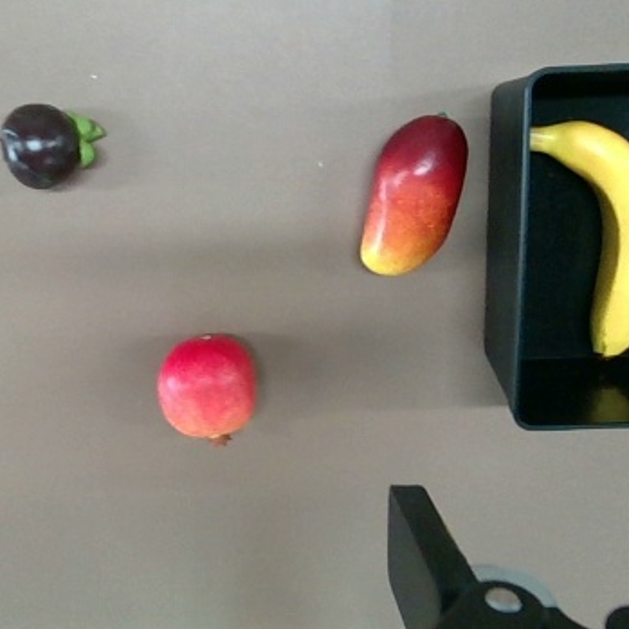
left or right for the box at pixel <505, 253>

My answer: right.

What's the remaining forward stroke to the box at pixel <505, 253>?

About 32.7 cm, forward only.

